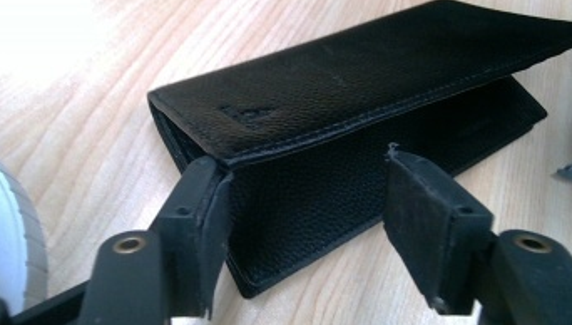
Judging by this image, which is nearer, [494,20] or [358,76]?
[358,76]

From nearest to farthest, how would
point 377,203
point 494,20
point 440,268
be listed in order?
point 440,268 < point 377,203 < point 494,20

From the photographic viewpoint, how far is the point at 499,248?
6.6 centimetres

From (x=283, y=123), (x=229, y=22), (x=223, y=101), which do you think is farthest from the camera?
(x=229, y=22)

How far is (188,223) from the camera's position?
7.0cm

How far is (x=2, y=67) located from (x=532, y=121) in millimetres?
276

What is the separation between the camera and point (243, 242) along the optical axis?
127 mm

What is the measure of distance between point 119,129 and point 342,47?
0.11m

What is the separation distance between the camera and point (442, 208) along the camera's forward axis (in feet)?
0.24

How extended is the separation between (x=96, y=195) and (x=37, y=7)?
0.394 ft

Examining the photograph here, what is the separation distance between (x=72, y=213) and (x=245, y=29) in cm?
13.4

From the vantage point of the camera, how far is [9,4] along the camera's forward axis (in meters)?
0.19

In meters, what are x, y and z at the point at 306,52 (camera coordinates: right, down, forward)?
(0.010, -0.052, 0.171)

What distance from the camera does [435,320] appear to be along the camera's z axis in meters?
0.15

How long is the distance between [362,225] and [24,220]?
0.415 feet

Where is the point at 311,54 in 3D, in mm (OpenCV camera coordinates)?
(12, -50, 170)

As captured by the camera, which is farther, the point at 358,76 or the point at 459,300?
the point at 358,76

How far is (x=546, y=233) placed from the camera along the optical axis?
0.18 meters

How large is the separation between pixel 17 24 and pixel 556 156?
298 millimetres

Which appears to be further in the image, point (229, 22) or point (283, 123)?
point (229, 22)

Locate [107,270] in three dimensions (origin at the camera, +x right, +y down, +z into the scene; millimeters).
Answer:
(-30, 18, 60)

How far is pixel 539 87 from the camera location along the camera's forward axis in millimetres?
230

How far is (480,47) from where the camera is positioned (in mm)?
165
